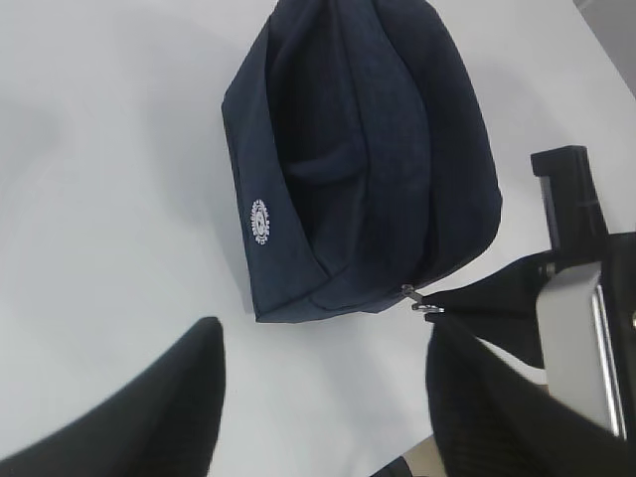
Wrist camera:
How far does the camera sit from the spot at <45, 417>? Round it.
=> ~33 cm.
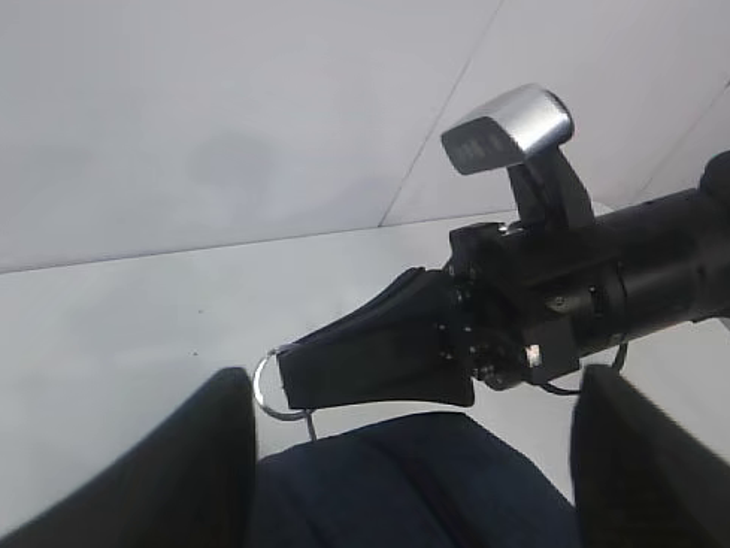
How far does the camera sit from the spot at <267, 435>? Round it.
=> ~44 cm.
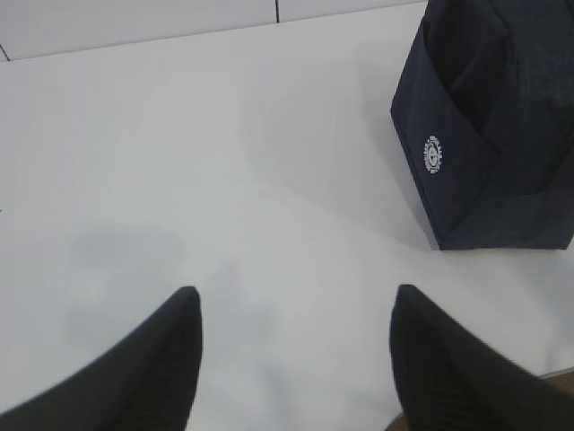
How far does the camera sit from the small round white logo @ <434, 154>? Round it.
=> ~40 cm.
